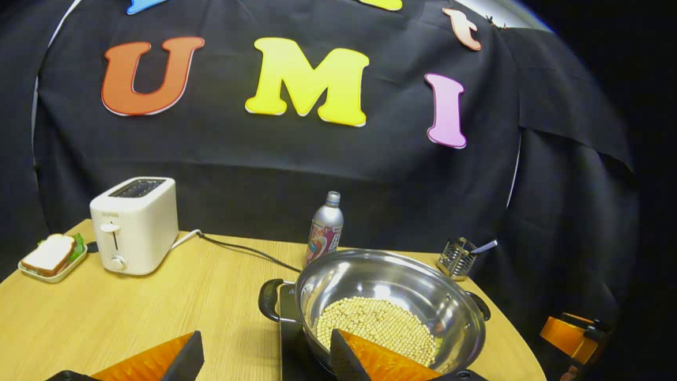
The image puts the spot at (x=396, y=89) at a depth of 726 millimeters.
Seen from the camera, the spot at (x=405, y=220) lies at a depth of 824 millimeters.
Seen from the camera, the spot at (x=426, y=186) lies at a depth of 818 millimeters.
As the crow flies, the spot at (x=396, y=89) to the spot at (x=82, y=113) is 958 millimeters.
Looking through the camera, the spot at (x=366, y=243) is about 806 millimeters away.
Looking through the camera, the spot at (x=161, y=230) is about 402 millimeters away.
